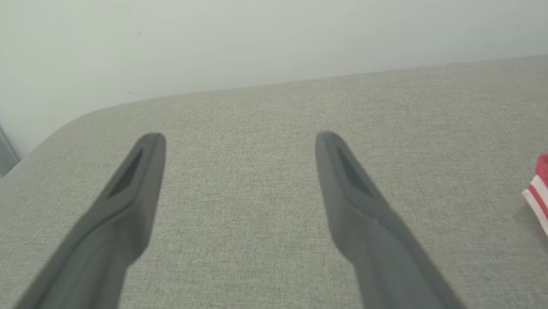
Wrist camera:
Operator: Any idea how far the spot at column 61, row 96 is from the spot at column 169, row 260, in centimeters? A rough figure will do.
Robot: ~65 centimeters
Operator: Please tell me the depth of the spot at column 61, row 96 as seen from the camera. In centimeters, please. A rough figure will do.
Robot: ~76 centimeters
Operator: Where along the depth axis is the spot at column 514, row 181, counting from the camera, in centimeters? A rough figure will do.
Robot: ~27 centimeters
Operator: Report the depth value at the spot at column 169, row 260. In centimeters, please. A rough figure will do.
Robot: ~26 centimeters
Operator: Find the depth of the spot at column 234, row 75. In centimeters, please. A rough figure will do.
Robot: ~68 centimeters
Operator: Need to know the nearer one: the spot at column 408, row 265 or the spot at column 545, row 146.
Robot: The spot at column 408, row 265
Operator: Tell me how far into the scene the spot at column 279, row 192 sits, measured from the camera. In centimeters, please. A rough figure will do.
Robot: ~30 centimeters
Operator: Estimate the true distance between the spot at column 279, row 192 and the spot at column 408, row 265. In centimeters, please. A rough figure will do.
Robot: ~23 centimeters
